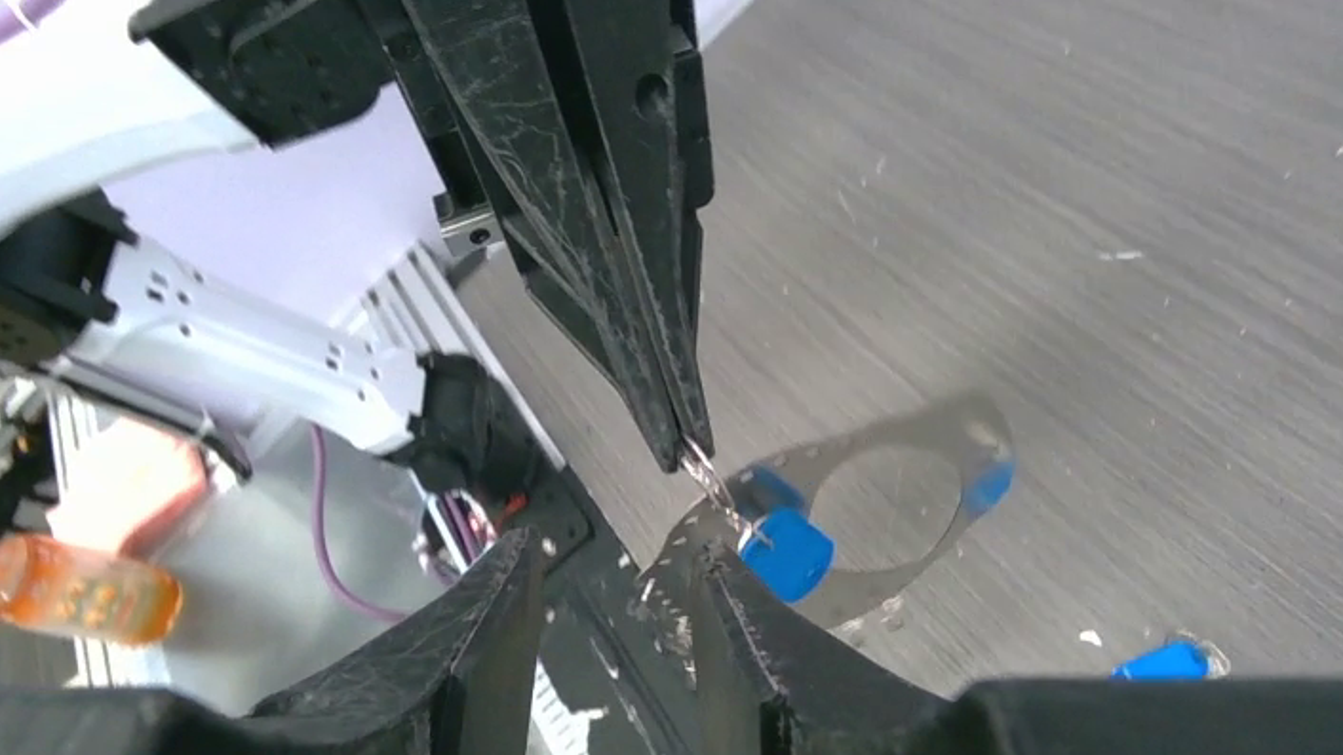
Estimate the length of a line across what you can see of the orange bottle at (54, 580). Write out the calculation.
True size ~ 8.1 cm
Edge pixels: (40, 633), (64, 544)
Size in pixels = sqrt((64 - 40)**2 + (633 - 544)**2) = 92 px
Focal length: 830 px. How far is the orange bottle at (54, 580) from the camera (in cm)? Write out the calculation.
Depth = focal length * true size / size in pixels = 830 * 8.1 / 92 = 73.1 cm
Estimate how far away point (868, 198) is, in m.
0.619
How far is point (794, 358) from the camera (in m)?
0.601
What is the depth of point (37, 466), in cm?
121.4
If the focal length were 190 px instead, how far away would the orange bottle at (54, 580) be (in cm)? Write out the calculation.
Depth = focal length * true size / size in pixels = 190 * 8.1 / 92 = 16.7 cm
